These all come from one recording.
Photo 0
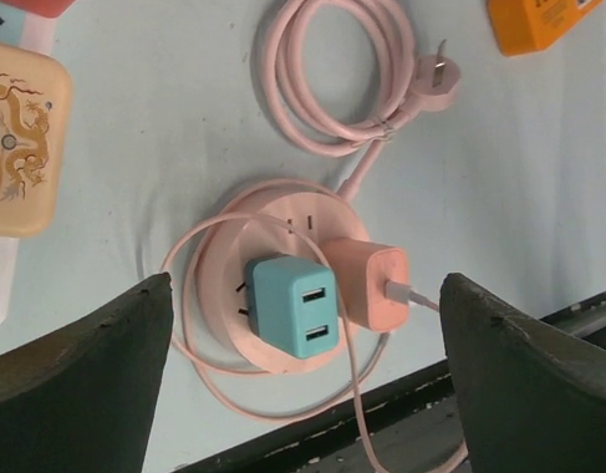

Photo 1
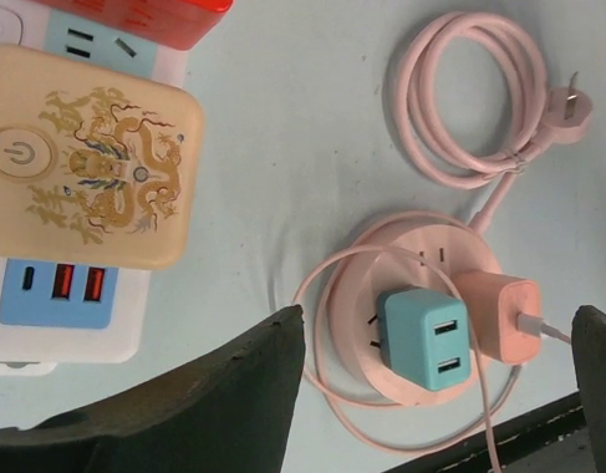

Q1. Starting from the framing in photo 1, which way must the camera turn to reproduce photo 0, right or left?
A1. Right.

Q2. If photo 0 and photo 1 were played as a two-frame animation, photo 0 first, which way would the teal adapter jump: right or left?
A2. Right.

